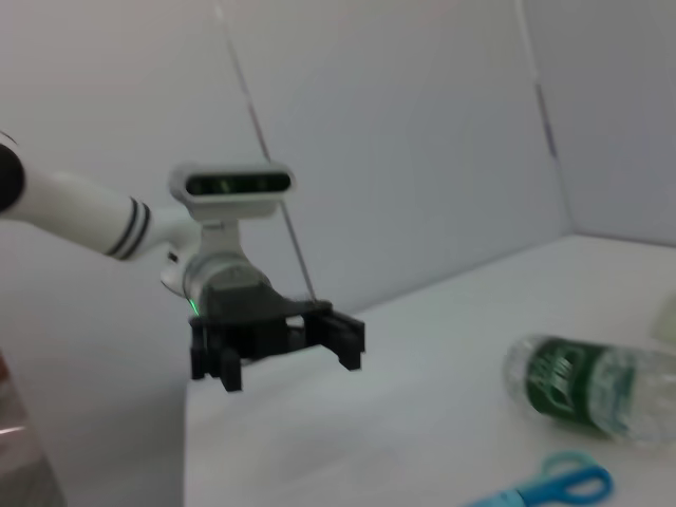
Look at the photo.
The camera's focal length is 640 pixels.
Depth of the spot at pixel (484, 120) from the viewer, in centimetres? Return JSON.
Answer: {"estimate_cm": 91}
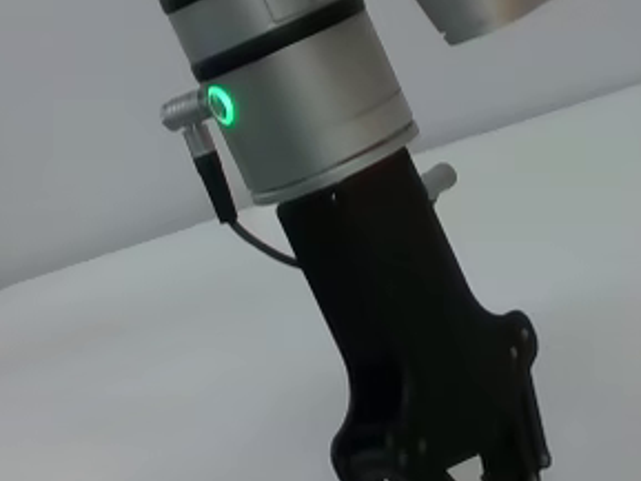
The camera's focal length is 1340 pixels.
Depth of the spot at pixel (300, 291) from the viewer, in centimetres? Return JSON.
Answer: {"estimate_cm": 77}
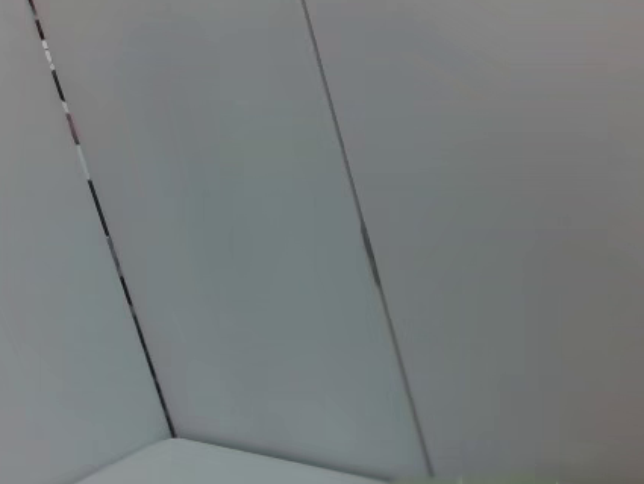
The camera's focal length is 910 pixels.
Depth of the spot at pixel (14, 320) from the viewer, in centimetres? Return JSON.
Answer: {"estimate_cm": 92}
